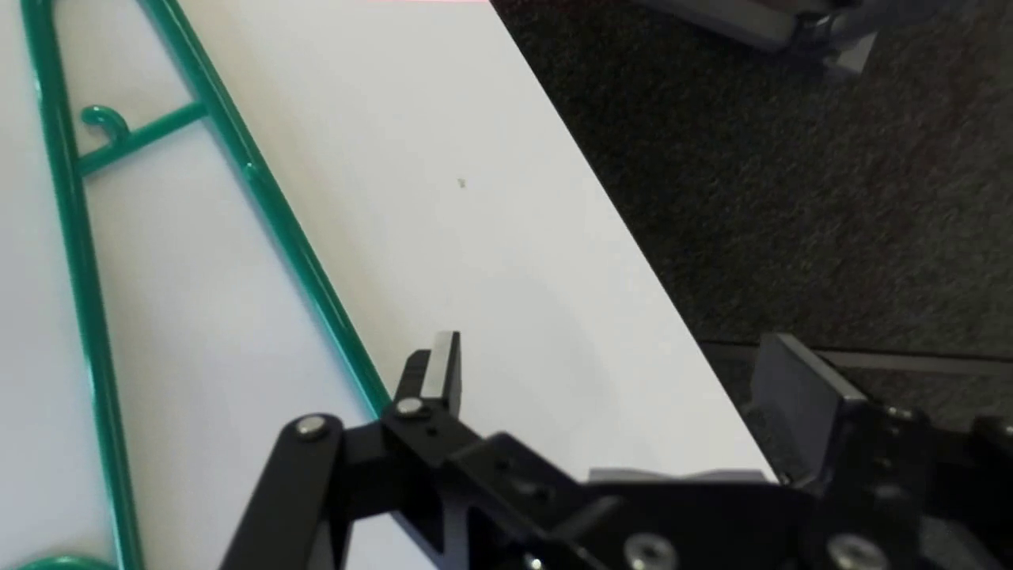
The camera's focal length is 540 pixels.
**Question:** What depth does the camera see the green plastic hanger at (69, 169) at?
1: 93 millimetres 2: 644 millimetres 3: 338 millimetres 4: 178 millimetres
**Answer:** 4

